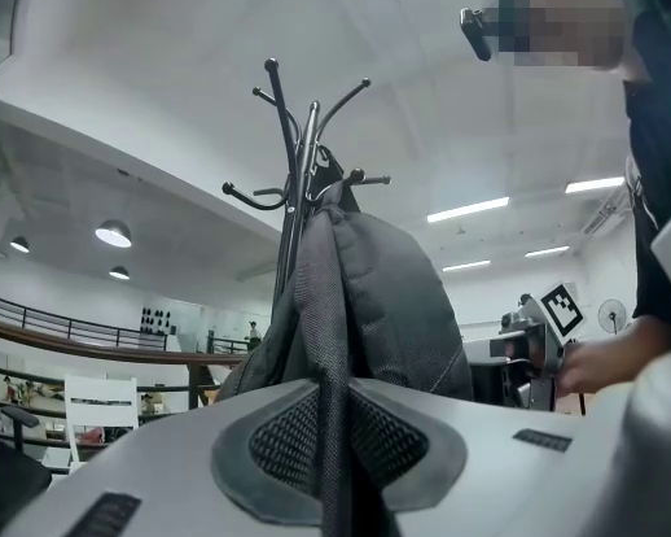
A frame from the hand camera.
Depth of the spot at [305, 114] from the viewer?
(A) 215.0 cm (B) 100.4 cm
(A)
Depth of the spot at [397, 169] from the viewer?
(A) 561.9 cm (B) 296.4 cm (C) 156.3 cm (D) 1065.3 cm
(B)
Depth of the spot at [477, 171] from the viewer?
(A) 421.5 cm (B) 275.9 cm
(B)
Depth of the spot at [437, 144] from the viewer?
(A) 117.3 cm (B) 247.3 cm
(B)
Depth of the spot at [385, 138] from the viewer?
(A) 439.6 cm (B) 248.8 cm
(B)
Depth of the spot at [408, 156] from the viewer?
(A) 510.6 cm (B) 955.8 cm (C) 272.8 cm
(C)
